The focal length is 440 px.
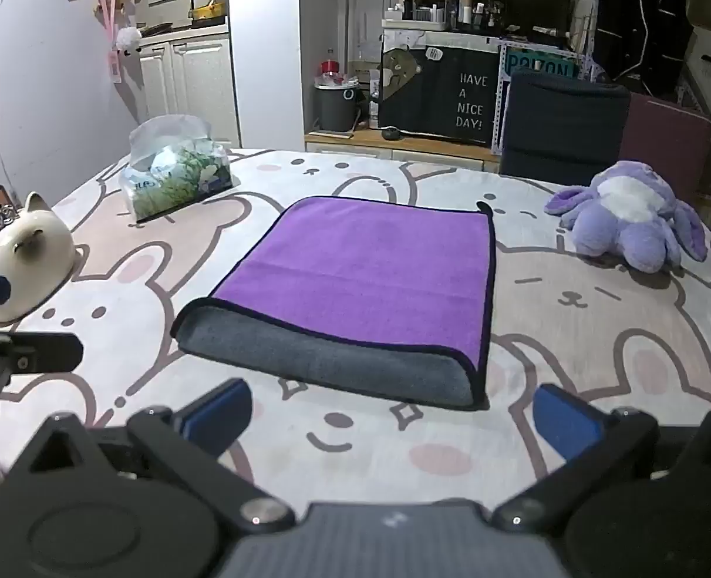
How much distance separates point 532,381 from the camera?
1.209 ft

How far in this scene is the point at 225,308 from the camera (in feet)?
1.36

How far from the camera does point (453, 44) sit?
6.178 ft

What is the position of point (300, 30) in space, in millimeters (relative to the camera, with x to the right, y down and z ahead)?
(-312, -1344, 1990)

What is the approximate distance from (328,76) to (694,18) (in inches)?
77.87

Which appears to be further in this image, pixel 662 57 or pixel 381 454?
pixel 662 57

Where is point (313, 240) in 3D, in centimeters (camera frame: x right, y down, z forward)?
(-5.4, -6.1, 55.2)

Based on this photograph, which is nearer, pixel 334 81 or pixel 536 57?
pixel 536 57

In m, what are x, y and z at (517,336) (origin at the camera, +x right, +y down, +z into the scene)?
(0.162, 0.048, 0.415)

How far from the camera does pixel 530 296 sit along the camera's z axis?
0.46 m

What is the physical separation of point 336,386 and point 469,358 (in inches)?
4.94

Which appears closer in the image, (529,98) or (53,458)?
(53,458)

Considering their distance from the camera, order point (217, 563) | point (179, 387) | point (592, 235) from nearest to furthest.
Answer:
point (217, 563)
point (179, 387)
point (592, 235)

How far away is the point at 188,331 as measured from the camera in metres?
0.41

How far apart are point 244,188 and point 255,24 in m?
1.86

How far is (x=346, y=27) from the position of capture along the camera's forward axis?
2298 mm

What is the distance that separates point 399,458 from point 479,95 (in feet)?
6.88

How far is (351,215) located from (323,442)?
347 millimetres

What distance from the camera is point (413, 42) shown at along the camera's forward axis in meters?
1.95

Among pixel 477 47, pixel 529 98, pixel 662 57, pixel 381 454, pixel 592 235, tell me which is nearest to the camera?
pixel 381 454

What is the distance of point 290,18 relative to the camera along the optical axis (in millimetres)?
1941

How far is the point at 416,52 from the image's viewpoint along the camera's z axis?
1982mm

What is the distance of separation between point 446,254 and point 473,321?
11.9 centimetres
